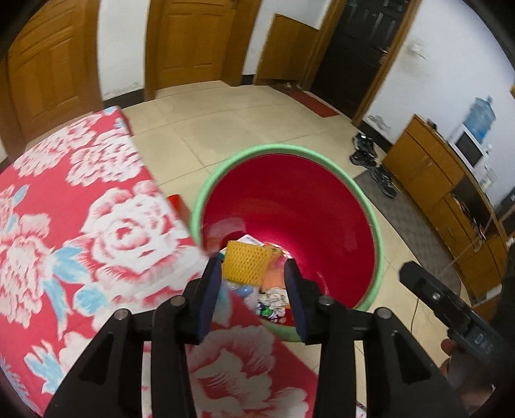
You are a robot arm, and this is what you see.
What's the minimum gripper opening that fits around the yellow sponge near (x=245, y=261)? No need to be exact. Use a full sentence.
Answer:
The estimated width of the yellow sponge near (x=245, y=261) is 8cm.
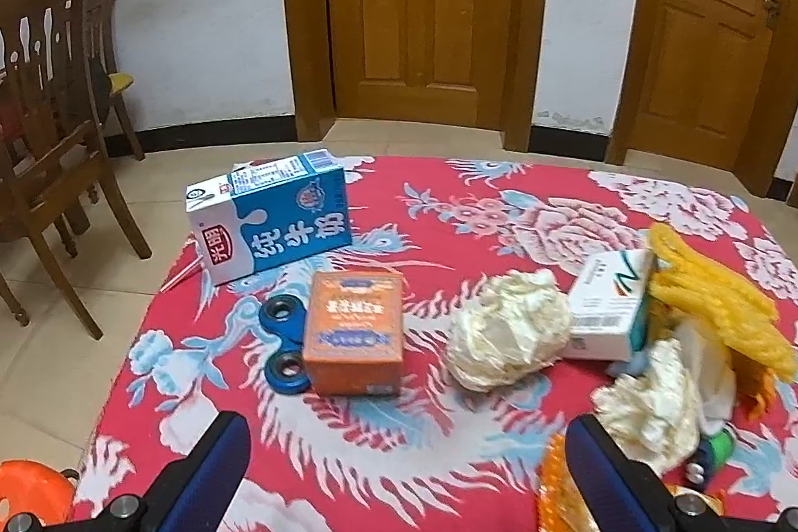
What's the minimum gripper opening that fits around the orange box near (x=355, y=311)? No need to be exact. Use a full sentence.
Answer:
The estimated width of the orange box near (x=355, y=311) is 4cm.
